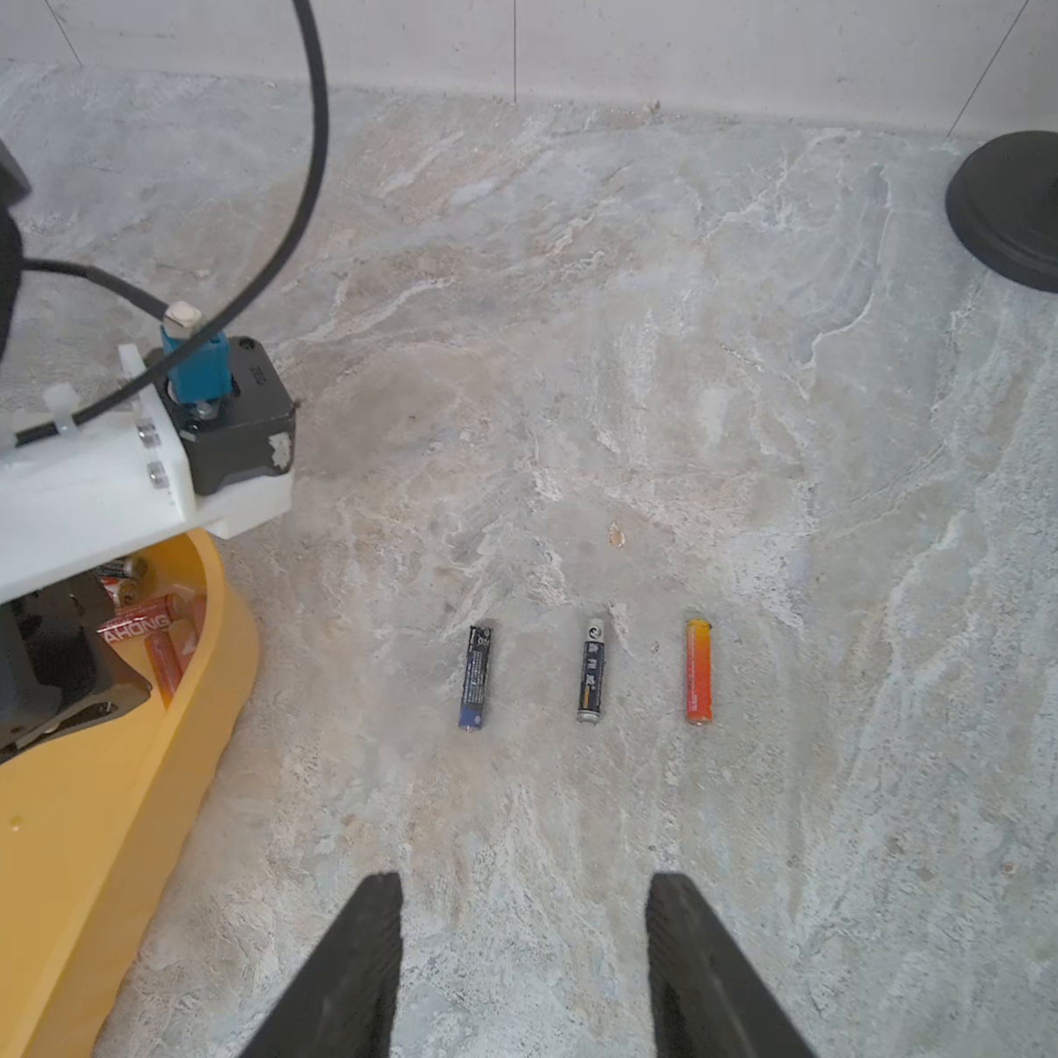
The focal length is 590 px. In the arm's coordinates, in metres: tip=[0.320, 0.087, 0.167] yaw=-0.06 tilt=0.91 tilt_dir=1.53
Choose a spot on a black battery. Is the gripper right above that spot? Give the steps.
Black battery: at (598, 629)
Spot straight below the gripper: (534, 879)
Error right in the image ≈ 0.029 m
Error up in the image ≈ 0.096 m
Image right, in the arm's axes = (cos(yaw), sin(yaw)) = (cos(-0.06), sin(-0.06)) = (0.998, -0.060)
Image up, in the arm's axes = (-sin(yaw), cos(yaw)) = (0.060, 0.998)
Move = error right * image right + error up * image up = 0.029 * (0.998, -0.060) + 0.096 * (0.060, 0.998) = (0.035, 0.094) m
New position = tip + move = (0.320, 0.087) + (0.035, 0.094) = (0.355, 0.181) m
Length of the move = sqrt(0.035^2 + 0.094^2) = 0.100 m
Lined up (within 0.02 m)? 0.100 >= 0.02, so no
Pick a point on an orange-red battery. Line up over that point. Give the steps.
Orange-red battery: at (698, 674)
Spot straight below the gripper: (534, 879)
Error right in the image ≈ 0.072 m
Error up in the image ≈ 0.075 m
Image right, in the arm's axes = (cos(yaw), sin(yaw)) = (cos(-0.06), sin(-0.06)) = (0.998, -0.060)
Image up, in the arm's axes = (-sin(yaw), cos(yaw)) = (0.060, 0.998)
Move = error right * image right + error up * image up = 0.072 * (0.998, -0.060) + 0.075 * (0.060, 0.998) = (0.076, 0.071) m
New position = tip + move = (0.320, 0.087) + (0.076, 0.071) = (0.396, 0.158) m
Length of the move = sqrt(0.076^2 + 0.071^2) = 0.104 m
Lined up before the move (within 0.02 m)? 0.104 >= 0.02, so no
